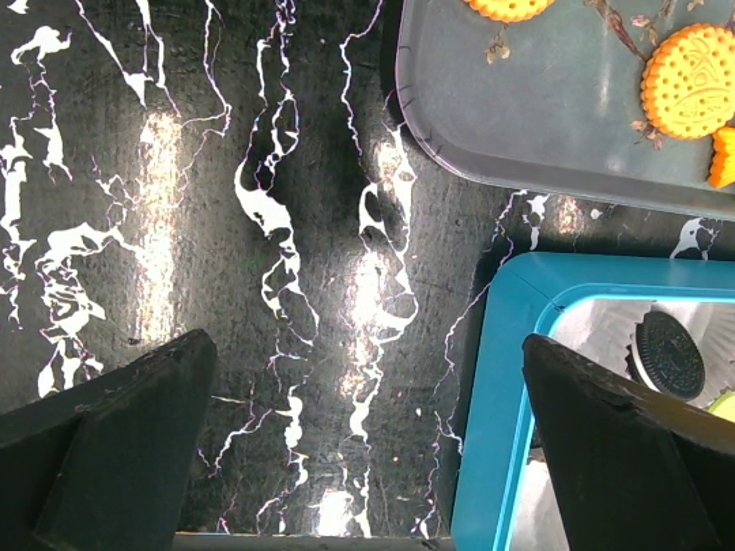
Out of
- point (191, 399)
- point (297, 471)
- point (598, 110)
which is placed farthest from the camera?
point (297, 471)

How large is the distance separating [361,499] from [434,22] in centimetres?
23.7

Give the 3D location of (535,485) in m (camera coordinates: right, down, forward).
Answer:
(0.089, 0.110, 0.276)

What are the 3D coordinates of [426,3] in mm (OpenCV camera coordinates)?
(24, -110, 212)

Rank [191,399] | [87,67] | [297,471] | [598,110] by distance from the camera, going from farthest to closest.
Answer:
1. [297,471]
2. [598,110]
3. [87,67]
4. [191,399]

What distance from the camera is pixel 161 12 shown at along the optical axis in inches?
8.04

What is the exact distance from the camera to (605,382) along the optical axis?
0.339 feet

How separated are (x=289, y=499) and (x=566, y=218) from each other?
0.202m

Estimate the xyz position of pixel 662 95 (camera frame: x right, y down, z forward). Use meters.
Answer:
(0.128, -0.078, 0.226)

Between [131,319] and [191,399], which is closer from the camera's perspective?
[191,399]

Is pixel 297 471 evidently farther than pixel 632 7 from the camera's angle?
Yes

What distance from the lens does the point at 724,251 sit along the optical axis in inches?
10.73

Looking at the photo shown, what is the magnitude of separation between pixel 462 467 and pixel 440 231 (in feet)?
0.428

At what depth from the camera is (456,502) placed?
290 mm

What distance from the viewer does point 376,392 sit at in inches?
10.52

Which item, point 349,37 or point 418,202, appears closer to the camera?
point 349,37

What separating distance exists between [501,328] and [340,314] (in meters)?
0.075

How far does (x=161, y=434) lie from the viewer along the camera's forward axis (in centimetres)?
11.2

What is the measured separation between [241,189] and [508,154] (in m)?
0.118

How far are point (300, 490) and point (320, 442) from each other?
3.0 centimetres

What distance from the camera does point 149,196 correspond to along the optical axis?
0.734ft

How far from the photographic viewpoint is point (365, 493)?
28.5 centimetres

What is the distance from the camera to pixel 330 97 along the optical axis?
22.2 centimetres
